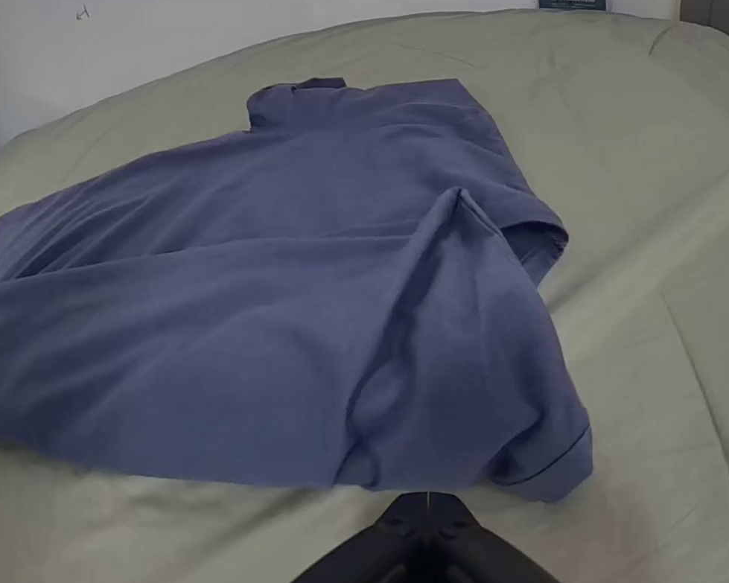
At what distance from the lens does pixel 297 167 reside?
12.68 inches

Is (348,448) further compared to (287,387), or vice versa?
(287,387)

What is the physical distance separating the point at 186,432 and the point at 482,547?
0.479ft

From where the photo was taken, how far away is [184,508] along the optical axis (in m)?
0.160

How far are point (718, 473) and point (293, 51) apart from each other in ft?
2.700

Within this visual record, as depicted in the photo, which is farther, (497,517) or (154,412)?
(154,412)

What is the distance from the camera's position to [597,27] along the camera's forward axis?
56.9cm

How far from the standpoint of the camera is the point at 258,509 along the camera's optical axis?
0.507 feet

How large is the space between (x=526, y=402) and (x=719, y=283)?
15.6 cm

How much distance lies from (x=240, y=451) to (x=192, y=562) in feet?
0.173

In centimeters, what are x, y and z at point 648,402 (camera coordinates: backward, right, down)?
(-14.7, 11.9, 4.7)

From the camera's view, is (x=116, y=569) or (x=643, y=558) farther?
(x=116, y=569)

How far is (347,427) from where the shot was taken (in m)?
0.151

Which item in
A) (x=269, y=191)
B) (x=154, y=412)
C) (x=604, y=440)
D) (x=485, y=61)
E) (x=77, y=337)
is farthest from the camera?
(x=485, y=61)

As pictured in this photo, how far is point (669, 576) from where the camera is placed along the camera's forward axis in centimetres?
9.9

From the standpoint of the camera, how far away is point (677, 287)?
18.3 centimetres

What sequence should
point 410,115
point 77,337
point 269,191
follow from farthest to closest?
1. point 410,115
2. point 269,191
3. point 77,337

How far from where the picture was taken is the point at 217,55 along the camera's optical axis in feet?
3.206

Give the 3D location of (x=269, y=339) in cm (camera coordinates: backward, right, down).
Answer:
(-18.6, -4.2, 2.1)

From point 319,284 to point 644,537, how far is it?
0.598ft

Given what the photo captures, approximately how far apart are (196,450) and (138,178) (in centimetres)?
32.5

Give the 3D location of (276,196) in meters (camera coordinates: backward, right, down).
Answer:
(-0.298, -0.064, -0.068)

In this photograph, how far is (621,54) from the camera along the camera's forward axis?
0.436 meters
